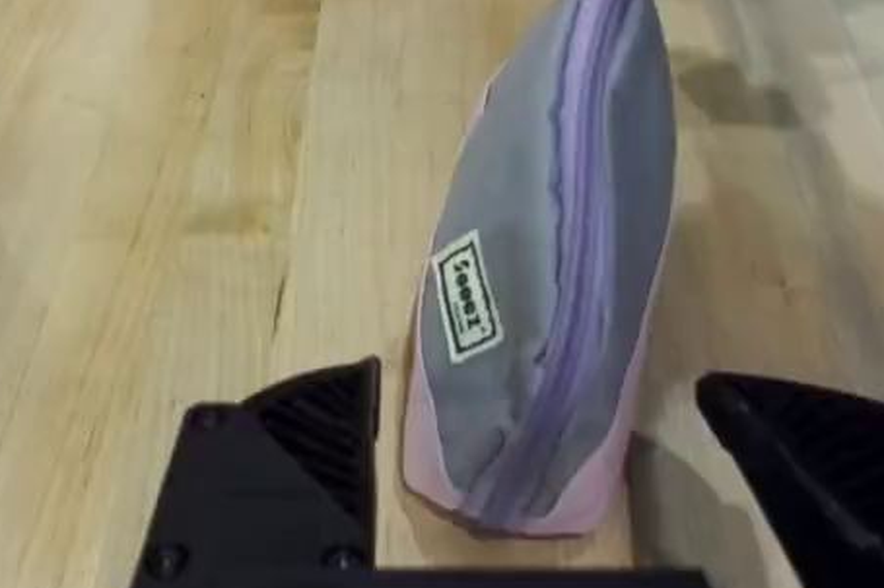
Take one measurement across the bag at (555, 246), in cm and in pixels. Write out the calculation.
Actual size ≈ 6.9 cm
Edge pixels: (440, 225), (658, 265)
Apparent size = sqrt((658 - 440)^2 + (265 - 225)^2) = 222 px
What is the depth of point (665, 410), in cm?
26.9
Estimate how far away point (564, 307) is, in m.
0.184
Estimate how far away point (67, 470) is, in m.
0.252
